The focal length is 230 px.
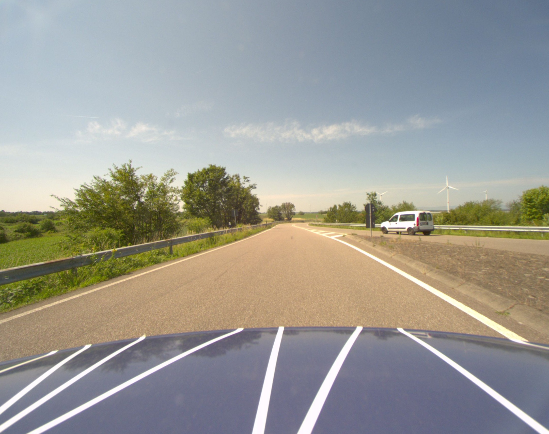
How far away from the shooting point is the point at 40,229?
68.6 meters

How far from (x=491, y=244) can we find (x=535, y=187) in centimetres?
6819

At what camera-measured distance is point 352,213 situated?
46.0 meters

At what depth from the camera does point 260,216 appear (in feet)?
177

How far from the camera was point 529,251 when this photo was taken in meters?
7.98

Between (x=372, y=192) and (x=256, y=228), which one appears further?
(x=372, y=192)

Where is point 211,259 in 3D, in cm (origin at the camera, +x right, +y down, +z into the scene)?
(-247, 167, 918)

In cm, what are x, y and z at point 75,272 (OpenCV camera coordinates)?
(-508, 141, 610)

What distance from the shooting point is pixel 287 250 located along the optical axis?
10510mm

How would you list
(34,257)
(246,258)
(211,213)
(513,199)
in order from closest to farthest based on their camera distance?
(246,258)
(211,213)
(34,257)
(513,199)

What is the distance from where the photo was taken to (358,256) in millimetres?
8354

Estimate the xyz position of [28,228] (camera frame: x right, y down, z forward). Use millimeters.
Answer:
(-66431, 2947, 64756)

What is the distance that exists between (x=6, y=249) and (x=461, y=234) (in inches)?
2612

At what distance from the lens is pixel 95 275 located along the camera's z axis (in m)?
6.22

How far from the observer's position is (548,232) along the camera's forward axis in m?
12.3

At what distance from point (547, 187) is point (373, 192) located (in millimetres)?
52148

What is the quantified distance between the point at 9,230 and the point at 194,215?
7089 cm

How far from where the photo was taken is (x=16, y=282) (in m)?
5.05

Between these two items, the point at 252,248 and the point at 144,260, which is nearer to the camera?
the point at 144,260

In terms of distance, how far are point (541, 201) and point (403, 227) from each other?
6121cm

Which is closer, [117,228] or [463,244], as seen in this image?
[463,244]

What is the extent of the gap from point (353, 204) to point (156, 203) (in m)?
41.1

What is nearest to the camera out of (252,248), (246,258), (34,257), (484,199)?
(246,258)
